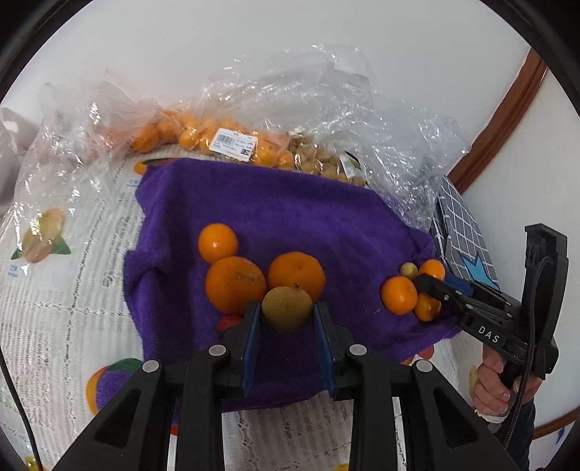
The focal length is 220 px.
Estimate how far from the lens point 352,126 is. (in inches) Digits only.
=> 11.3
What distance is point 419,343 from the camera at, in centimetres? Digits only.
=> 15.2
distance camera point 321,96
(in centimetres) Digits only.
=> 28.6
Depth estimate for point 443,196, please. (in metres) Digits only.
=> 0.342
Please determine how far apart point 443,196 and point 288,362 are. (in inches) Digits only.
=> 15.9
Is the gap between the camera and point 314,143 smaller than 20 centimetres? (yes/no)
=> No.
